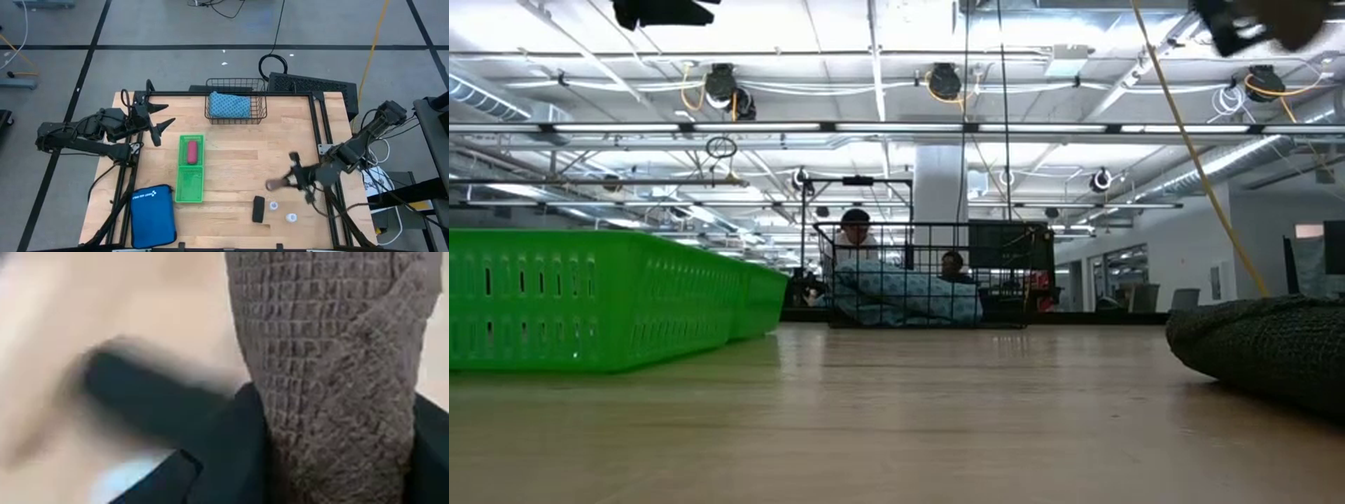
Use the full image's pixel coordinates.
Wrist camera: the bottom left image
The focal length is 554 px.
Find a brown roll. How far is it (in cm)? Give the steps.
Location: (333, 254)
Edge pixels: (232, 305), (434, 305)
Apparent size = 434 - 232 = 202 px
Real size ≈ 3.0 cm
Distance = focal length × real size / apparent size = 554 × 3.0 / 202 = 8.2 cm
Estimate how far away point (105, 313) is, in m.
0.342
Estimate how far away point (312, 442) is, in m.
0.080
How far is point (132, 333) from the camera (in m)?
0.335
